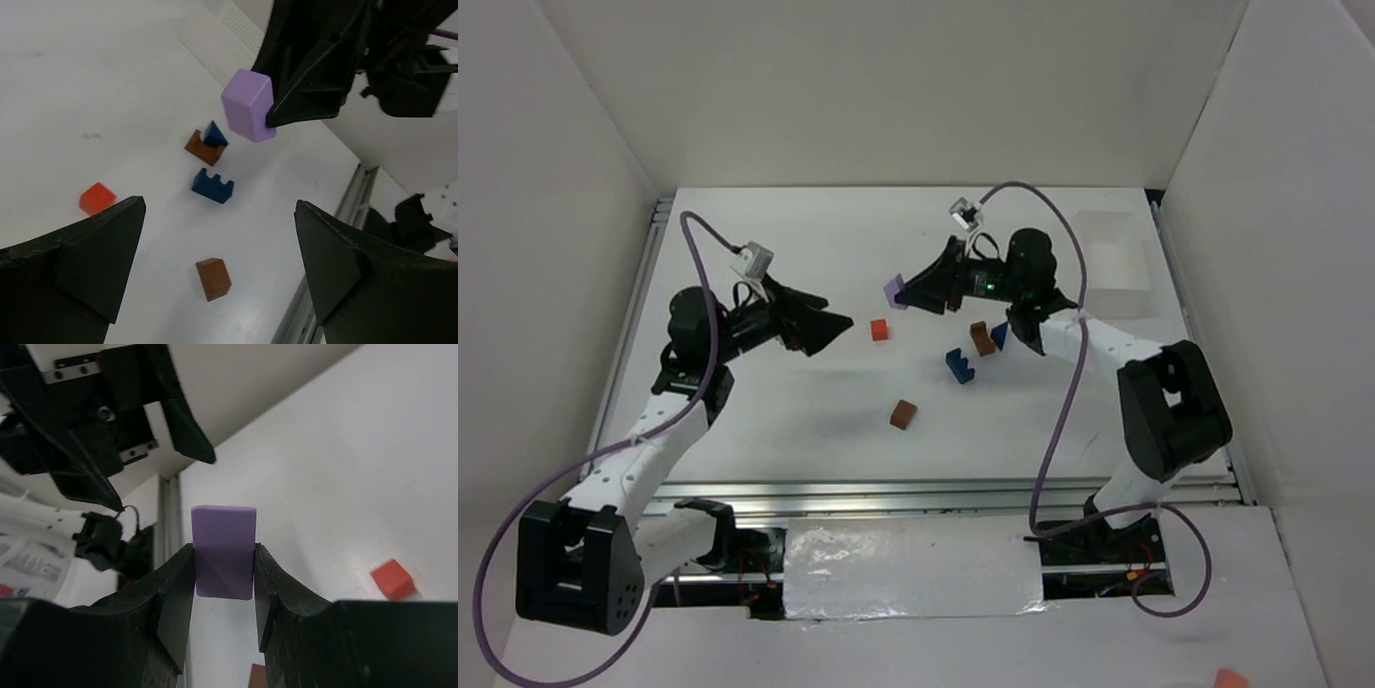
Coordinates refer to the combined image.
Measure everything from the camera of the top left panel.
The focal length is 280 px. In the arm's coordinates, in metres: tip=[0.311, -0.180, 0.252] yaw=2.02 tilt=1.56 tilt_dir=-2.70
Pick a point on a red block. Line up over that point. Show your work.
Red block: at (96, 197)
Where the gripper would land: (125, 306)
Gap right in the picture: about -0.064 m
Gap up in the picture: about 0.106 m
Picture right, in the arm's axes = (cos(yaw), sin(yaw)) = (cos(2.02), sin(2.02)) = (-0.434, 0.901)
Picture up, in the arm's axes = (-sin(yaw), cos(yaw)) = (-0.901, -0.434)
Move = gap right * picture right + gap up * picture up = -0.064 * (-0.434, 0.901) + 0.106 * (-0.901, -0.434) = (-0.068, -0.104) m
Goal = tip + move = (0.311, -0.180) + (-0.068, -0.104) = (0.243, -0.284) m
Length of the move = sqrt((-0.068)^2 + (-0.104)^2) = 0.124 m
Already lined up (within 0.02 m)? 0.124 >= 0.02, so no
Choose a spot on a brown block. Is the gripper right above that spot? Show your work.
Brown block: at (213, 278)
Where the gripper would land: (125, 306)
Gap right in the picture: about 0.099 m
Gap up in the picture: about 0.042 m
Picture right, in the arm's axes = (cos(yaw), sin(yaw)) = (cos(2.02), sin(2.02)) = (-0.434, 0.901)
Picture up, in the arm's axes = (-sin(yaw), cos(yaw)) = (-0.901, -0.434)
Move = gap right * picture right + gap up * picture up = 0.099 * (-0.434, 0.901) + 0.042 * (-0.901, -0.434) = (-0.081, 0.071) m
Goal = tip + move = (0.311, -0.180) + (-0.081, 0.071) = (0.230, -0.109) m
Length of the move = sqrt((-0.081)^2 + 0.071^2) = 0.108 m
Lined up (within 0.02 m)? 0.108 >= 0.02, so no
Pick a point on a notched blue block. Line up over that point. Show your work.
Notched blue block: at (213, 186)
Where the gripper would land: (125, 306)
Gap right in the picture: about 0.086 m
Gap up in the picture: about 0.177 m
Picture right, in the arm's axes = (cos(yaw), sin(yaw)) = (cos(2.02), sin(2.02)) = (-0.434, 0.901)
Picture up, in the arm's axes = (-sin(yaw), cos(yaw)) = (-0.901, -0.434)
Move = gap right * picture right + gap up * picture up = 0.086 * (-0.434, 0.901) + 0.177 * (-0.901, -0.434) = (-0.197, 0.001) m
Goal = tip + move = (0.311, -0.180) + (-0.197, 0.001) = (0.114, -0.179) m
Length of the move = sqrt((-0.197)^2 + 0.001^2) = 0.197 m
Already lined up (within 0.02 m)? 0.197 >= 0.02, so no
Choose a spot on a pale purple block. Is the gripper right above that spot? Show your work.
Pale purple block: at (248, 104)
Where the gripper would land: (125, 306)
Gap right in the picture: about 0.012 m
Gap up in the picture: about 0.073 m
Picture right, in the arm's axes = (cos(yaw), sin(yaw)) = (cos(2.02), sin(2.02)) = (-0.434, 0.901)
Picture up, in the arm's axes = (-sin(yaw), cos(yaw)) = (-0.901, -0.434)
Move = gap right * picture right + gap up * picture up = 0.012 * (-0.434, 0.901) + 0.073 * (-0.901, -0.434) = (-0.071, -0.021) m
Goal = tip + move = (0.311, -0.180) + (-0.071, -0.021) = (0.240, -0.201) m
Length of the move = sqrt((-0.071)^2 + (-0.021)^2) = 0.074 m
Lined up (within 0.02 m)? 0.074 >= 0.02, so no
